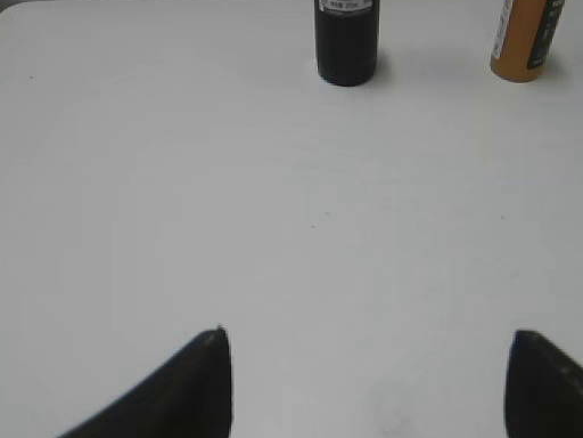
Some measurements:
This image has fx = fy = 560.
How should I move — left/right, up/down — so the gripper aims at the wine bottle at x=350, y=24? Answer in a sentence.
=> Slide 0.013 m left and 0.064 m up.
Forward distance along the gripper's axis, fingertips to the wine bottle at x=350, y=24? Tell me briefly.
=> About 0.444 m along the axis.
